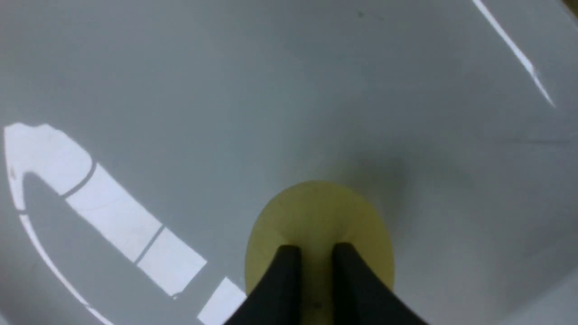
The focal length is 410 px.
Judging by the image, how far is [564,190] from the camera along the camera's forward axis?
15.1cm

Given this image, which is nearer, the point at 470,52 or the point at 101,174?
the point at 470,52

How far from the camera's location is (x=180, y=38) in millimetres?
171

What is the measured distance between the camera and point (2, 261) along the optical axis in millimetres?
200

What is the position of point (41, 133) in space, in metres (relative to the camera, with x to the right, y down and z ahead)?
(-0.117, -0.017, 0.188)

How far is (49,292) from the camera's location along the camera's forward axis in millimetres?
199

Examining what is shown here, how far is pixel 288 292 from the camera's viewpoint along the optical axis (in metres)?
0.090

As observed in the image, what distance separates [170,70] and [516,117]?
0.137m

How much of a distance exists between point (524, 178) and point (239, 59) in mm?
119

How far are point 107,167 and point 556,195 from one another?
184mm

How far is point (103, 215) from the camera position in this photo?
18.9 centimetres

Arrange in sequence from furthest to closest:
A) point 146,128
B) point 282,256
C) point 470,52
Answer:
point 146,128
point 470,52
point 282,256

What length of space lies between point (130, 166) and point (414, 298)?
0.442 feet

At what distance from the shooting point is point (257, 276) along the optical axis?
12.3 centimetres

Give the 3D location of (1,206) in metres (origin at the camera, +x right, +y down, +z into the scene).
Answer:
(-0.143, 0.018, 0.198)

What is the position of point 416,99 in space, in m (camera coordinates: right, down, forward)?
(0.045, -0.027, 0.157)

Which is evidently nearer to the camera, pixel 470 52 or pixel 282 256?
pixel 282 256

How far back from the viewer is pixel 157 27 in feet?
0.564

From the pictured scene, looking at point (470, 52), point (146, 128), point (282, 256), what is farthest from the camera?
point (146, 128)

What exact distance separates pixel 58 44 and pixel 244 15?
0.085 m

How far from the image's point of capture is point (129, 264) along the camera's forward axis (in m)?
0.190

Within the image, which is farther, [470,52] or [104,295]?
[104,295]

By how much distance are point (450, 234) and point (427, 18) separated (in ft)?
0.272
